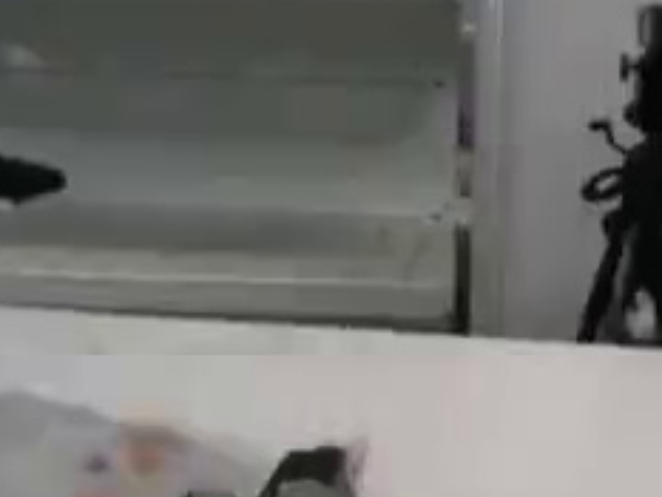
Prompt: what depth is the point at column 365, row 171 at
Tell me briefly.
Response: From the viewpoint of this photo, the point at column 365, row 171 is 57.0 inches away.

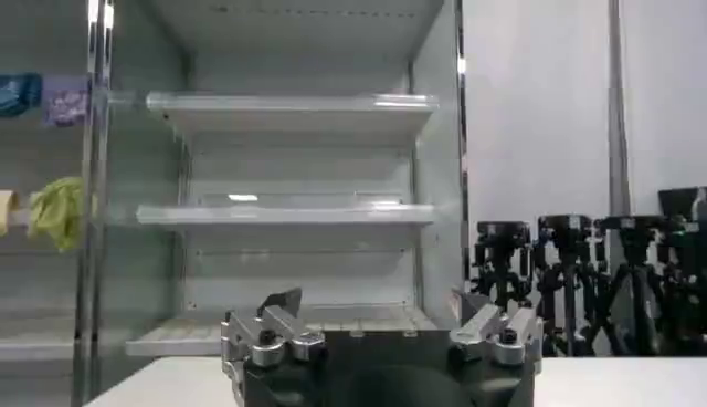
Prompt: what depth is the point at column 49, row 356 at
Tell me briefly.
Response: From the viewpoint of this photo, the point at column 49, row 356 is 37.2 inches away.

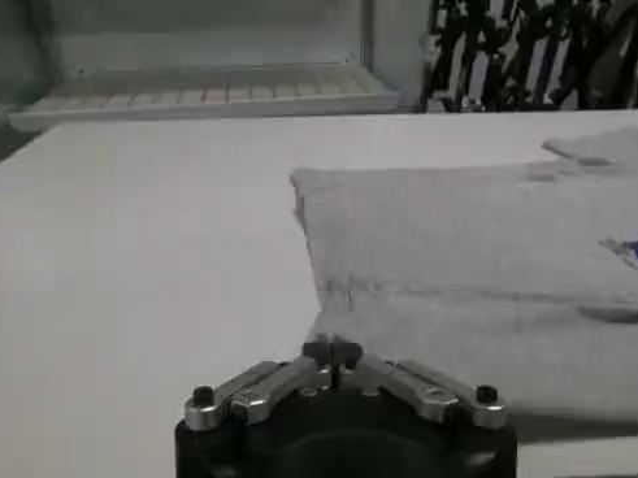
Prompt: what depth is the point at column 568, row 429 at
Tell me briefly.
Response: From the viewpoint of this photo, the point at column 568, row 429 is 8.4 inches away.

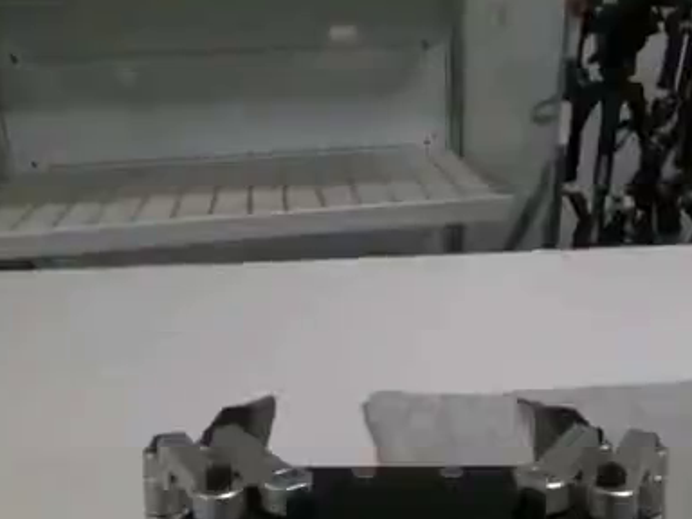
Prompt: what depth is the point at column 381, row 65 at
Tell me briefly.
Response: From the viewpoint of this photo, the point at column 381, row 65 is 47.8 inches away.

